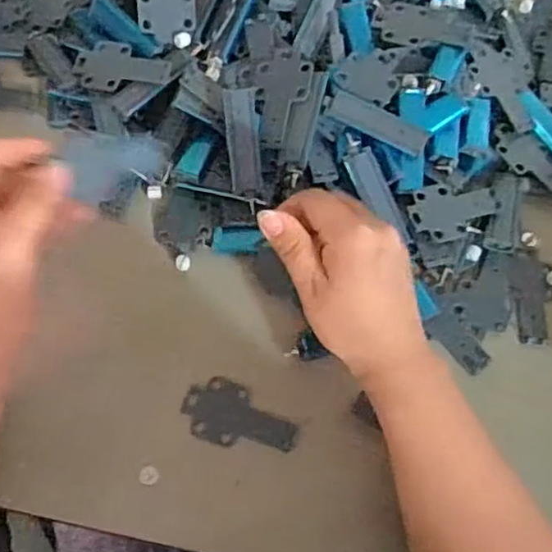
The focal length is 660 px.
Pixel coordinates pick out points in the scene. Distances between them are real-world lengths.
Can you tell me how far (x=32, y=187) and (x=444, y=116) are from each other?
0.30 m

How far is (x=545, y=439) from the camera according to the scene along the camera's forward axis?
47.6cm

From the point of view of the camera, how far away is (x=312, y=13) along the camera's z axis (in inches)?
20.38

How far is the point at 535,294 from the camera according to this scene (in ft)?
1.68

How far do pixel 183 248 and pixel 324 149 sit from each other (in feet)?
0.42

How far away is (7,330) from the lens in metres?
0.37

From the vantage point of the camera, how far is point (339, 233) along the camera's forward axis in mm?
394

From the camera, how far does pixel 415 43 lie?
525 mm

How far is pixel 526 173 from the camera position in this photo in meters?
0.54

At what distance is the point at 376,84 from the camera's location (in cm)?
49.8

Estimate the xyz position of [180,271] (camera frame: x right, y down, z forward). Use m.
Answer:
(-0.072, -0.004, 0.479)

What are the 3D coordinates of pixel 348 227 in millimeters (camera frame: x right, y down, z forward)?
(40, -28, 391)

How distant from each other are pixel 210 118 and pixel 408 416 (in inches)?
9.98

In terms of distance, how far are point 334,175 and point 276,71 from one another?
0.290ft

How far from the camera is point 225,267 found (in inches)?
18.93

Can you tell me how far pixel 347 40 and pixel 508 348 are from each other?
0.26 m

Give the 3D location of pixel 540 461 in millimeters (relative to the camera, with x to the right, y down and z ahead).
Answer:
(180, 128, 474)
